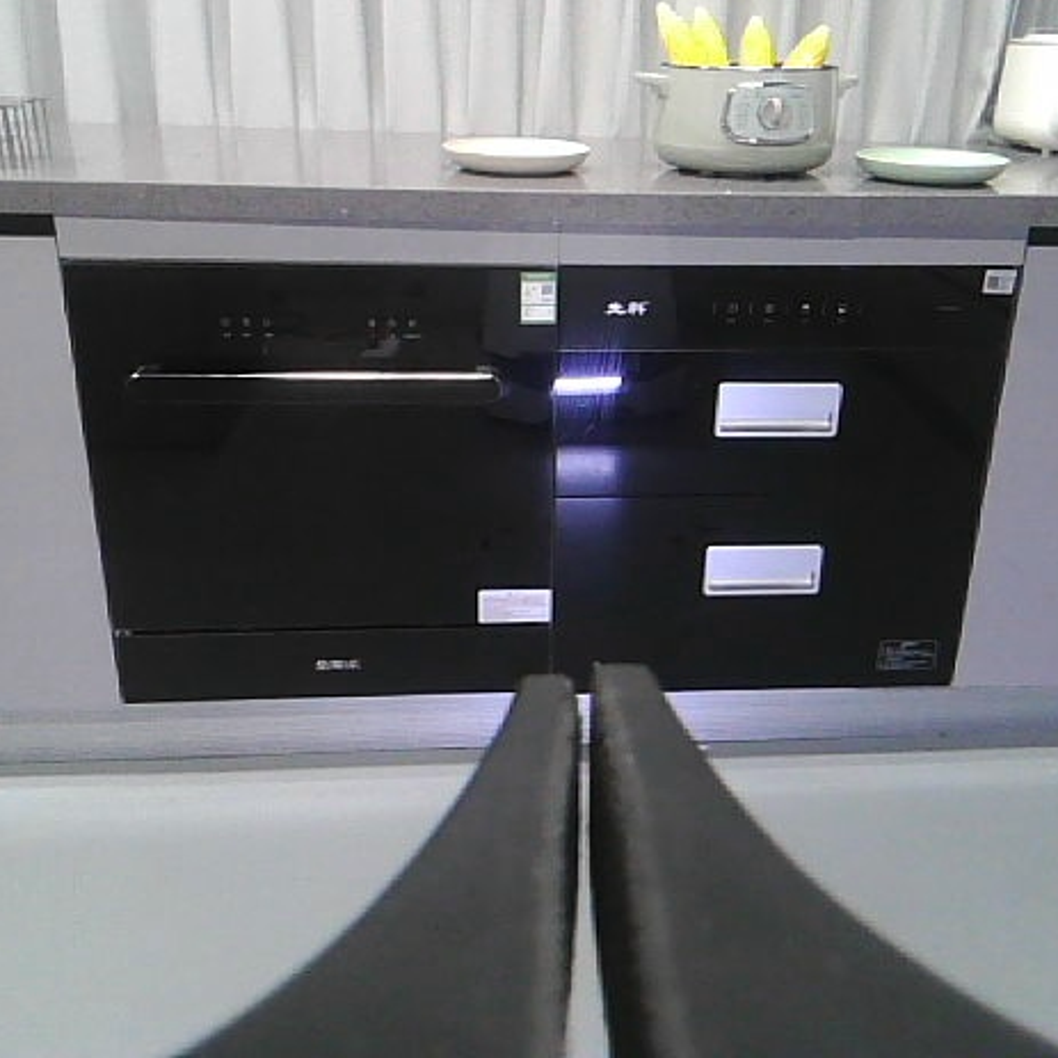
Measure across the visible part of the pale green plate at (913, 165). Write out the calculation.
Physical size ≈ 17.7 cm
Endpoints: (857, 163), (1003, 169)
Apparent size = √((1003 − 857)² + (169 − 163)²) = 146 px
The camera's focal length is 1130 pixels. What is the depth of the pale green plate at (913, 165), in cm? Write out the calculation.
Distance = focal length × physical size ÷ apparent size = 1130 × 17.7 ÷ 146 = 137.0 cm
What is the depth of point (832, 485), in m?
1.526
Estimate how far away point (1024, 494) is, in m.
1.553
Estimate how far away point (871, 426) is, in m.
1.498
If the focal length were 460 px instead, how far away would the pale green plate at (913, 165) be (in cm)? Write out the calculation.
Distance = focal length × physical size ÷ apparent size = 460 × 17.7 ÷ 146 = 55.8 cm
